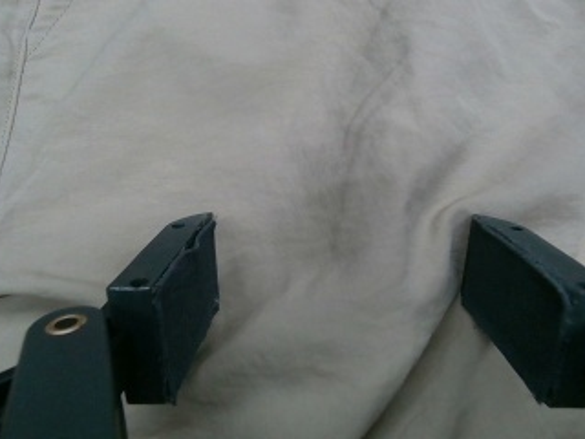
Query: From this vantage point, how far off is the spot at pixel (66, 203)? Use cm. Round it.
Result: Approximately 11 cm.
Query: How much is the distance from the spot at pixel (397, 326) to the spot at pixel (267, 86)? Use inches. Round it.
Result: 3 in or so.
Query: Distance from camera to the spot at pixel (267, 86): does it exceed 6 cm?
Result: yes
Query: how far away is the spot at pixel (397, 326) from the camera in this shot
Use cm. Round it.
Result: 9 cm or so.
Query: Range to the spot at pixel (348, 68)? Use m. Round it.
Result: It's about 0.13 m away.
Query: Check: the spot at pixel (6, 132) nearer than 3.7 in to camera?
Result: no
